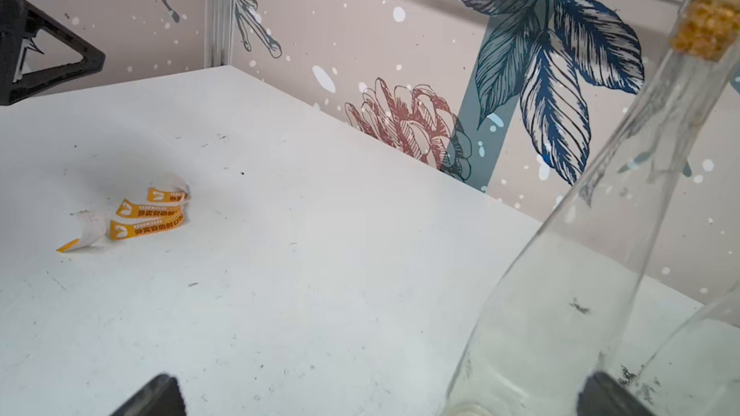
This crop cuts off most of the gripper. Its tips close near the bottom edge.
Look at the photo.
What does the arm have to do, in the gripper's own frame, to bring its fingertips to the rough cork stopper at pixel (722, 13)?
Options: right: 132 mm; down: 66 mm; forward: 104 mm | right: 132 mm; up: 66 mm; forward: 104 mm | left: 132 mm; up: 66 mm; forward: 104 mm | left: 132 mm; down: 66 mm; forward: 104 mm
right: 132 mm; up: 66 mm; forward: 104 mm
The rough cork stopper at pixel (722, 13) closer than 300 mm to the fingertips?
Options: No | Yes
Yes
